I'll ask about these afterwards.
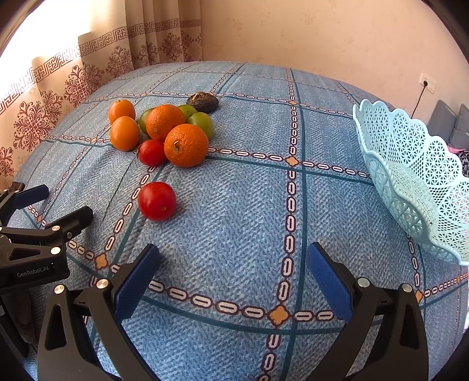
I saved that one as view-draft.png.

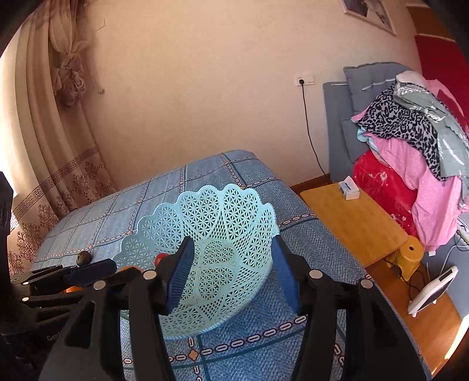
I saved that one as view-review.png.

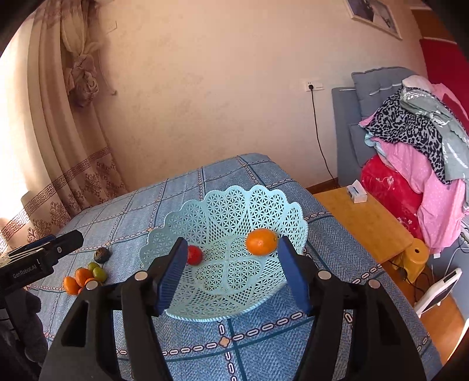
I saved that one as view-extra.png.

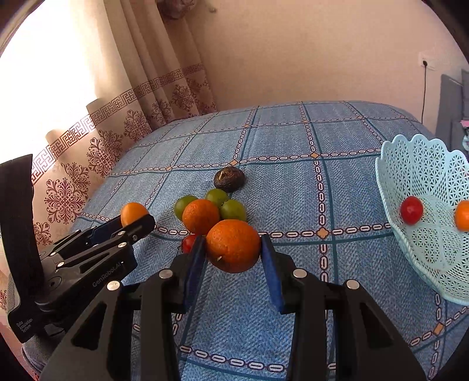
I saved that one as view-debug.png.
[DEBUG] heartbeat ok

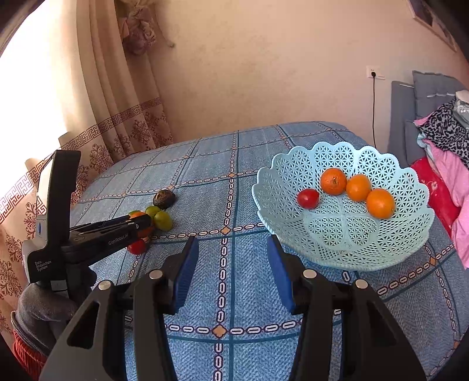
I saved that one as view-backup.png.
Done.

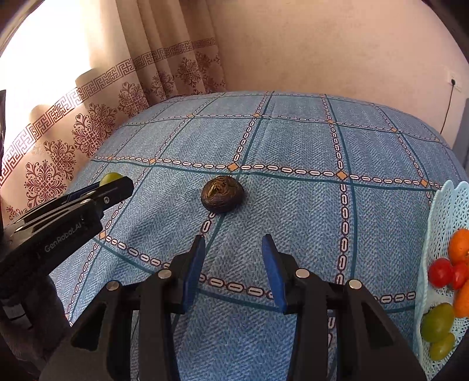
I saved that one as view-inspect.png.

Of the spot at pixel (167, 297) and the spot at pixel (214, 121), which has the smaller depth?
The spot at pixel (167, 297).
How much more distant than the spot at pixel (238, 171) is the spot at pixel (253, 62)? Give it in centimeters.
Around 60.4 centimeters.
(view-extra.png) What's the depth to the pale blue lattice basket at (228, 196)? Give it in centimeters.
Around 29.7 centimeters.
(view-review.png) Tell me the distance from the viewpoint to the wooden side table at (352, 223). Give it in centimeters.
Around 72.5 centimeters.
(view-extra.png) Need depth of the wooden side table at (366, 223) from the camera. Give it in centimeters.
Around 71.5 centimeters.
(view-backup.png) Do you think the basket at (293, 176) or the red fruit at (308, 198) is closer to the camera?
The red fruit.
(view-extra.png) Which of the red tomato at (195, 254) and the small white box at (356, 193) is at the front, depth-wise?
The red tomato.
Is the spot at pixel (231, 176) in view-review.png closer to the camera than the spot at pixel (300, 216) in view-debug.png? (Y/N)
N.
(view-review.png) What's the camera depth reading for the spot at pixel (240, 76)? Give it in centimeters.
Around 98.5 centimeters.
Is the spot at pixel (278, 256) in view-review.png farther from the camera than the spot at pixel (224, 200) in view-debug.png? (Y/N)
N.
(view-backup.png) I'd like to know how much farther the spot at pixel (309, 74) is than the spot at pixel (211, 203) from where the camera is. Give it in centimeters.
Around 60.0 centimeters.
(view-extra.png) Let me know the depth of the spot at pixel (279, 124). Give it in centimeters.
Around 118.2 centimeters.
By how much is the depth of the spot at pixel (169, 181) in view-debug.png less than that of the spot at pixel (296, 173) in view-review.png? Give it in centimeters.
112.3 centimeters.
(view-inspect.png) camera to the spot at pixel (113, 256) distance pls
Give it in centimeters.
Around 15.4 centimeters.
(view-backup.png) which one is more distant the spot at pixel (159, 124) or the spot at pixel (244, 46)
The spot at pixel (159, 124).
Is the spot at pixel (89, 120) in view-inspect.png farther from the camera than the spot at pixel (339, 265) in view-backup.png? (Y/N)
Y.
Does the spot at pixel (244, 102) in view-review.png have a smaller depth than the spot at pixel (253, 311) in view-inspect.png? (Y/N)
N.
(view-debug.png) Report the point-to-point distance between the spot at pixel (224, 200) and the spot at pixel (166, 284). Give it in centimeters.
Around 14.2 centimeters.
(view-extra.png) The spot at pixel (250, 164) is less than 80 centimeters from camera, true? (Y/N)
Y.
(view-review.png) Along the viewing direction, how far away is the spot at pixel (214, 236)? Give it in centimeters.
Around 25.7 centimeters.
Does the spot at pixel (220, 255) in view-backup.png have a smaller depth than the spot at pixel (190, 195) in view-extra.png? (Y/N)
Y.
